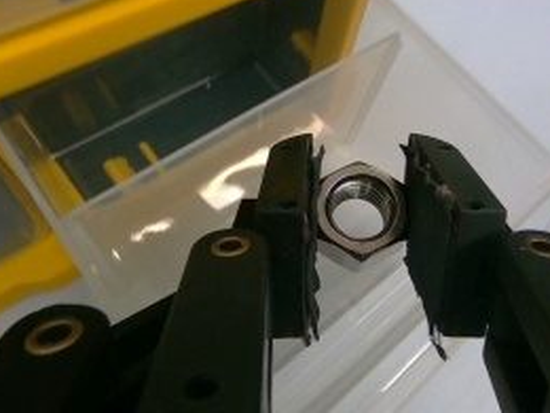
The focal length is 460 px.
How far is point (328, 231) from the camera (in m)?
0.089
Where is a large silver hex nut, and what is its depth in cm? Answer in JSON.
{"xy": [358, 183], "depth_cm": 9.3}
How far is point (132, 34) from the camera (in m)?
0.120
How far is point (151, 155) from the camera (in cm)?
20.2
